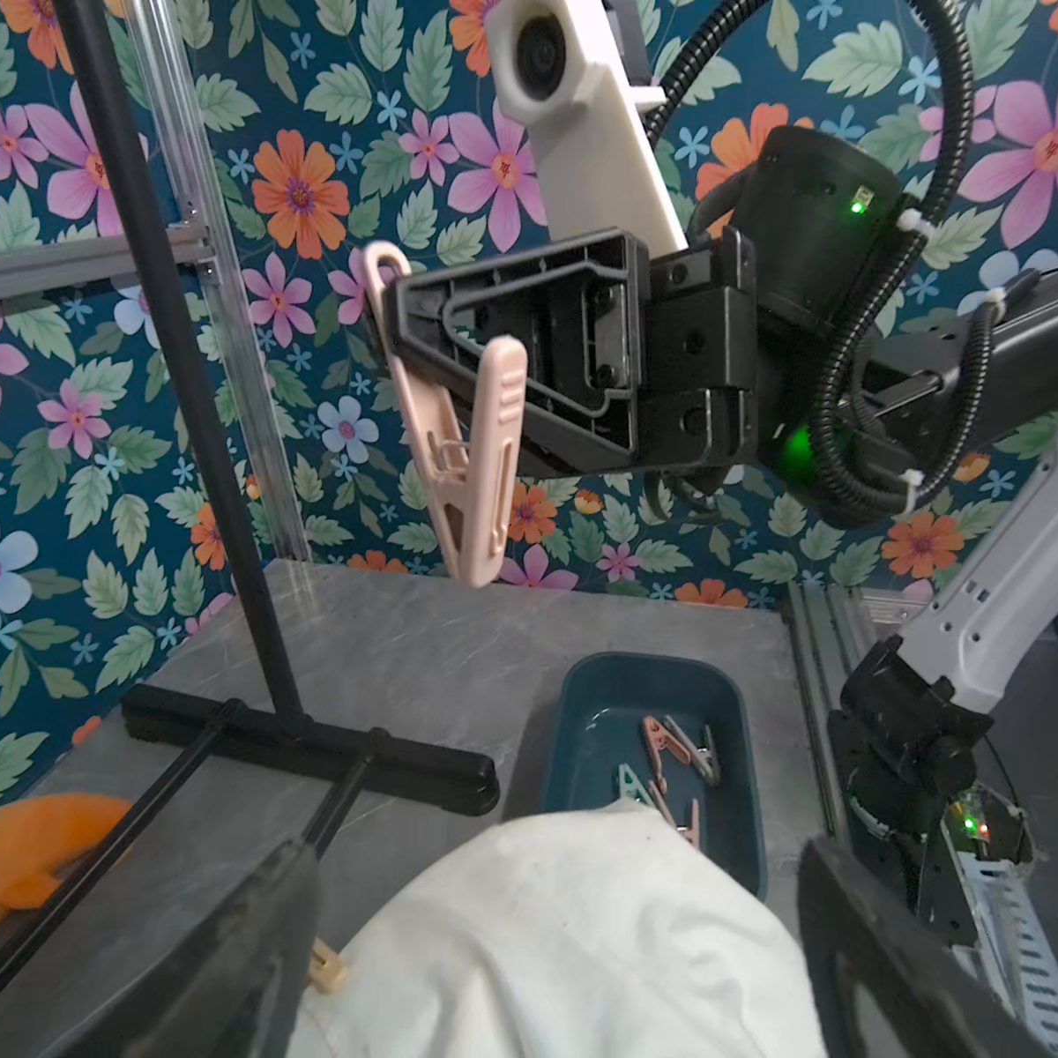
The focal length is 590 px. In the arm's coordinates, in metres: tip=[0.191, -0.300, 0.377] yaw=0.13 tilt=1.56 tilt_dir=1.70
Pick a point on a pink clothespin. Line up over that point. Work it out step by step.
Pink clothespin: pixel (473, 475)
Where the gripper would land: below the image
Error right in the image ≈ -0.019 m
Error up in the image ≈ 0.067 m
Image right, in the arm's axes = (cos(yaw), sin(yaw)) = (cos(0.13), sin(0.13)) = (0.992, 0.130)
Image up, in the arm's axes = (-sin(yaw), cos(yaw)) = (-0.130, 0.992)
Move = error right * image right + error up * image up = -0.019 * (0.992, 0.130) + 0.067 * (-0.130, 0.992) = (-0.028, 0.064) m
Goal = tip + move = (0.191, -0.300) + (-0.028, 0.064) = (0.163, -0.236) m
Distance to move = sqrt((-0.028)^2 + 0.064^2) = 0.070 m
Already lined up (within 0.02 m)? 0.070 >= 0.02, so no
